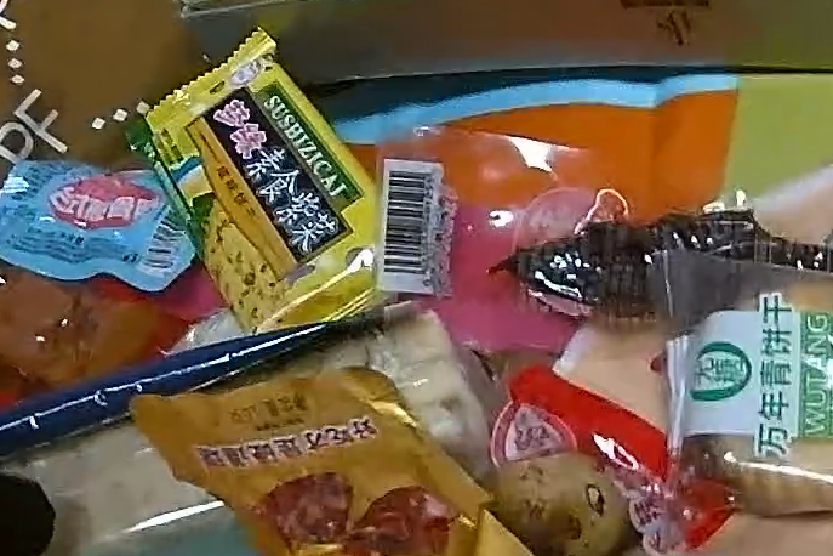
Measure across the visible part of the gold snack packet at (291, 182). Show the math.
Real span ≈ 5.1 cm
Endpoints: (198, 249), (344, 145)
Span in the image = √((344 - 198)² + (249 - 145)²) = 179 px
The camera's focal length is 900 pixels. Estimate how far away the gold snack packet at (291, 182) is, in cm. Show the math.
Distance from the camera = focal length × real span / span in the image = 900 × 5.1 / 179 = 25.6 cm
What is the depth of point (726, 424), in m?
0.17
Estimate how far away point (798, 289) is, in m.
0.17
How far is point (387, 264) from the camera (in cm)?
22.6
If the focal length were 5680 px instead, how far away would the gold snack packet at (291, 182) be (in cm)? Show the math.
Distance from the camera = focal length × real span / span in the image = 5680 × 5.1 / 179 = 161.8 cm
